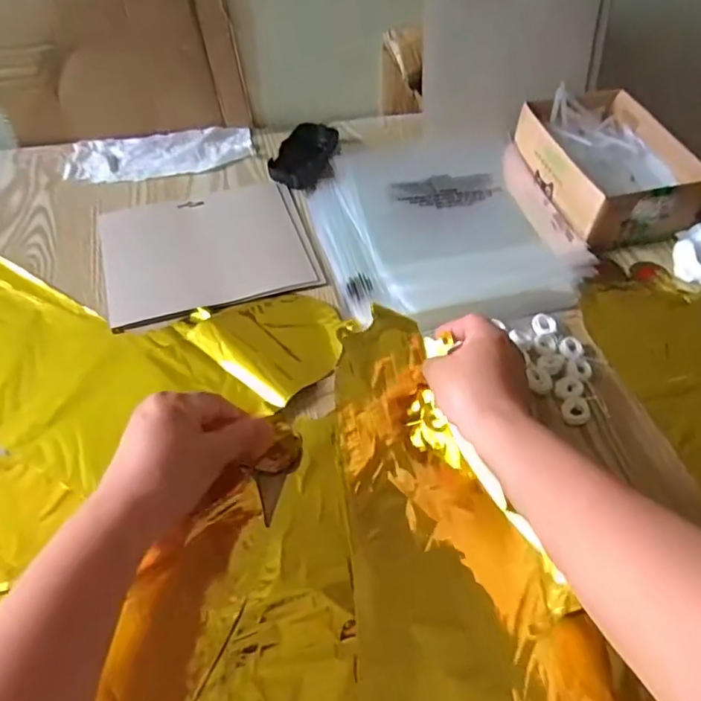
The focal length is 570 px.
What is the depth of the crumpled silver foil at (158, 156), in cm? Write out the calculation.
Opposite edges: (64, 167), (254, 146)
True size ≈ 22.4 cm
Apparent size = √((254 - 64)² + (167 - 146)²) = 191 px
Depth = focal length × true size / apparent size = 570 × 22.4 / 191 = 66.8 cm
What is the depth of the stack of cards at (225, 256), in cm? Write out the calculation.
Opposite edges: (102, 273), (305, 227)
True size ≈ 20.9 cm
Apparent size = √((305 - 102)² + (273 - 227)²) = 208 px
Depth = focal length × true size / apparent size = 570 × 20.9 / 208 = 57.3 cm
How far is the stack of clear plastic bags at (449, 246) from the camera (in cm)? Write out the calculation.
Opposite edges: (324, 252), (590, 252)
True size ≈ 27.3 cm
Apparent size = 590 - 324 = 266 px
Depth = focal length × true size / apparent size = 570 × 27.3 / 266 = 58.5 cm
